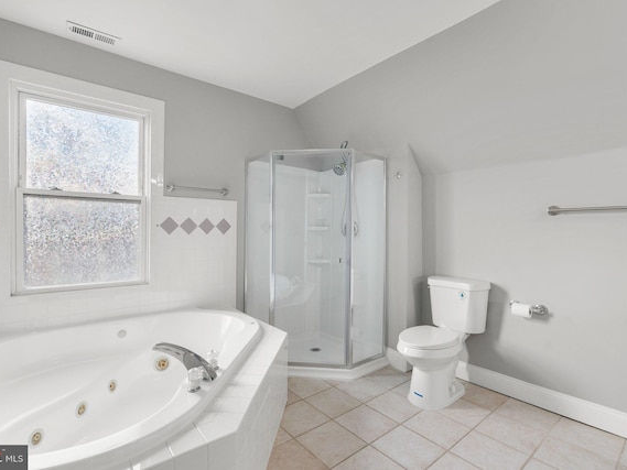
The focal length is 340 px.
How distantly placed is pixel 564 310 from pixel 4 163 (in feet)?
11.7

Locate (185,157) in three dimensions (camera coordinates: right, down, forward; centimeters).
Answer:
(-103, -62, 266)

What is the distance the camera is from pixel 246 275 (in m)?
3.01

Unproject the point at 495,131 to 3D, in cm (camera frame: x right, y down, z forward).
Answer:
(123, -70, 232)

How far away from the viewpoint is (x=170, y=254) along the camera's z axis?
2.60 m

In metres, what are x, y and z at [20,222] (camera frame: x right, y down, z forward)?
(-1.82, -0.08, 2.03)

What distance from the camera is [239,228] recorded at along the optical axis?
2970 mm

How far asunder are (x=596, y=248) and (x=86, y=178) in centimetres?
332

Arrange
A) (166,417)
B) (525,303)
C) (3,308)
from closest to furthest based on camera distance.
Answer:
(166,417), (3,308), (525,303)

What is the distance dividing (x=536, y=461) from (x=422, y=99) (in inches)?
89.9

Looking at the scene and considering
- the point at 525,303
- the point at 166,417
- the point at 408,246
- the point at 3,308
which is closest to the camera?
the point at 166,417

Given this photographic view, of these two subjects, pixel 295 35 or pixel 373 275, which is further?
pixel 373 275

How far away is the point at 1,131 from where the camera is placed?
194 centimetres

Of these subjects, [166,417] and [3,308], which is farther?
[3,308]

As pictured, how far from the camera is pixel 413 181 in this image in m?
2.87

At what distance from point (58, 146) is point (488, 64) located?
2783 mm

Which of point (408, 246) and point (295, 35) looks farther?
point (408, 246)

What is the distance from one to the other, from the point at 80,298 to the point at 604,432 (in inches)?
132

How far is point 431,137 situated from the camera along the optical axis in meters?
2.65

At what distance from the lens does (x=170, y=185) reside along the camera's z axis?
8.44ft

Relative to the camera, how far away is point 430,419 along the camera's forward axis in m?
2.12

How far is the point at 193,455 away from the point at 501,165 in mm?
2536

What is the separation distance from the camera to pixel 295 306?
302 centimetres
